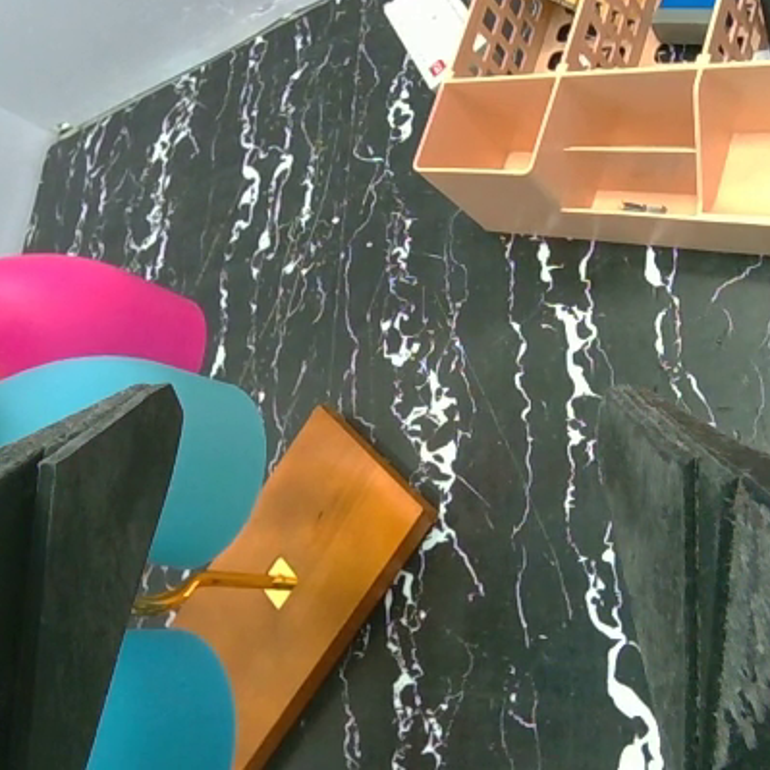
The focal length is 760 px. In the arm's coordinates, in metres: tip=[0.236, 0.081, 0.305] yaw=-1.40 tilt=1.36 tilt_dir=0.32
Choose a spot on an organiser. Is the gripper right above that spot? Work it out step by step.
Organiser: pixel (577, 128)
Going straight down, the gripper lands at: (741, 553)
Error right in the picture ≈ -0.032 m
Error up in the picture ≈ 0.230 m
Picture right, in the arm's axes = (cos(yaw), sin(yaw)) = (cos(-1.40), sin(-1.40)) = (0.170, -0.985)
Picture up, in the arm's axes = (-sin(yaw), cos(yaw)) = (0.985, 0.170)
Move = error right × picture right + error up × picture up = -0.032 × (0.170, -0.985) + 0.230 × (0.985, 0.170) = (0.221, 0.071) m
Target = tip + move = (0.236, 0.081) + (0.221, 0.071) = (0.457, 0.152) m
Length of the move = √(0.221² + 0.071²) = 0.232 m
Lined up (within 0.02 m)? 0.232 ≥ 0.02, so no
